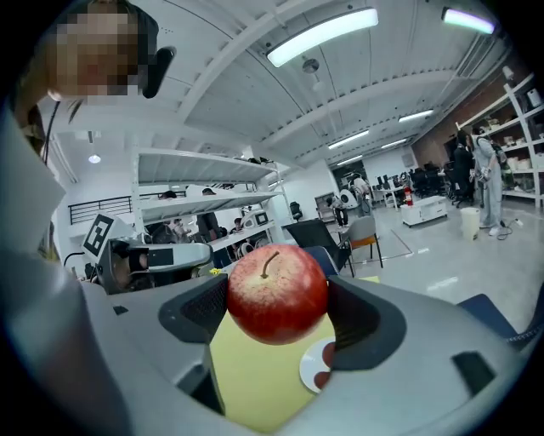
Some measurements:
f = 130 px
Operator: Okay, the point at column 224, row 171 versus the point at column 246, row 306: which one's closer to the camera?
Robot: the point at column 246, row 306
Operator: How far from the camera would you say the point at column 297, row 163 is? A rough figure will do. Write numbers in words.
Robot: four hundred ninety-seven centimetres
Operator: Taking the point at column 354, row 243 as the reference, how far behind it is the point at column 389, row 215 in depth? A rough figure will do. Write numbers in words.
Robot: one hundred seventy-eight centimetres
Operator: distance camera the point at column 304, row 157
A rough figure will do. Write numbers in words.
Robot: four hundred sixty-nine centimetres
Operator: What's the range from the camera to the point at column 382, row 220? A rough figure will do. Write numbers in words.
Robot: three hundred twenty centimetres
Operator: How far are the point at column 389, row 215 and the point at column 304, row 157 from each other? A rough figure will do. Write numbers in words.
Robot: three hundred sixty-one centimetres
